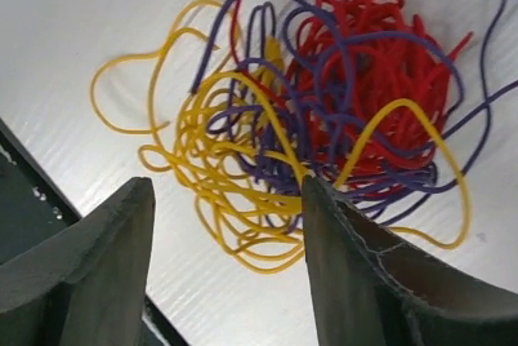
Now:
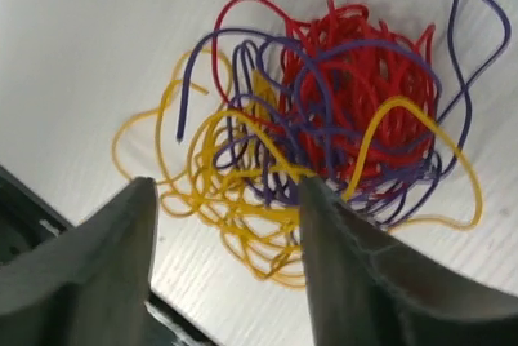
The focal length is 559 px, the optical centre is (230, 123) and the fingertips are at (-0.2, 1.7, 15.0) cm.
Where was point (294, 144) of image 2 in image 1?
[299, 123]
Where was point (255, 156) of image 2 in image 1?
[252, 127]
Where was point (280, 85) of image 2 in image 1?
[299, 58]
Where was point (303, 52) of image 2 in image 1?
[336, 28]
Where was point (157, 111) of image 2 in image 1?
[154, 56]
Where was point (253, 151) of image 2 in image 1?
[251, 121]
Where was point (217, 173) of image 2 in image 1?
[205, 136]
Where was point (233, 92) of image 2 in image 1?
[244, 53]
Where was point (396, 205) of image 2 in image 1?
[384, 208]
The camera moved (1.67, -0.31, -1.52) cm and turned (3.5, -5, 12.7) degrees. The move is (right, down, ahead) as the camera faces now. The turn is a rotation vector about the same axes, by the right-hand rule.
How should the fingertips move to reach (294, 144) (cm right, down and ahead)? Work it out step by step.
In image 1: (299, 123)
Lens distortion: small
Without the rotation = (299, 123) rotated by (-3.5, 5, -12.7) degrees = (351, 136)
Shift in x = 351 - 294 = 57 px
Pixels from centre = 351 - 230 = 121 px
Depth = (focal length * move right - pixels from centre * move ahead) / shift = (559 * 1.67 - 121 * (-1.52)) / 57 = (933.53 - (-183.92)) / 57 = 1117.45 / 57 = 19.6 cm
Right of the camera = (x - centre x) * depth / focal length = (294 - 230) * 19.6 / 559 = 2.2 cm
Down from the camera = (y - centre y) * depth / focal length = (144 - 123) * 19.6 / 559 = 0.7 cm
Offset = (right, down, depth) - fingertips = (2.2, 0.7, 19.6) - (-0.2, 1.7, 15.0) = (2.4, -1.0, 4.6) cm
Between the fingers? no
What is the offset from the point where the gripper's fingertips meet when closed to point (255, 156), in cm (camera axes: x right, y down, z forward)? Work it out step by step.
In image 1: (252, 127)
Lens distortion: small
Without the rotation = (252, 127) rotated by (-3.5, 5, -12.7) degrees = (305, 151)
Shift in x = 305 - 255 = 50 px
Pixels from centre = 305 - 230 = 75 px
Depth = (focal length * move right - pixels from centre * move ahead) / shift = (559 * 1.67 - 75 * (-1.52)) / 50 = (933.53 - (-114)) / 50 = 1047.53 / 50 = 21.0 cm
Right of the camera = (x - centre x) * depth / focal length = (255 - 230) * 21.0 / 559 = 0.9 cm
Down from the camera = (y - centre y) * depth / focal length = (156 - 123) * 21.0 / 559 = 1.2 cm
Offset = (right, down, depth) - fingertips = (0.9, 1.2, 21.0) - (-0.2, 1.7, 15.0) = (1.1, -0.5, 6.0) cm
Between the fingers? no
